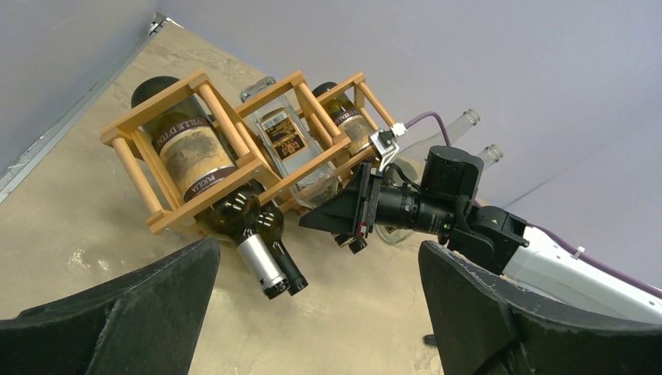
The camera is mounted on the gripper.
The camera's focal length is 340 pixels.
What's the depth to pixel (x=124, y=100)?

57.3 centimeters

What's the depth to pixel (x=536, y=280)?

39.8 centimeters

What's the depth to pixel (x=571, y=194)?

101.0 centimeters

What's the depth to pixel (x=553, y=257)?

38.7 centimeters

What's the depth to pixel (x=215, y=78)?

73.6 centimeters

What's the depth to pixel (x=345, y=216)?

46.2 centimeters

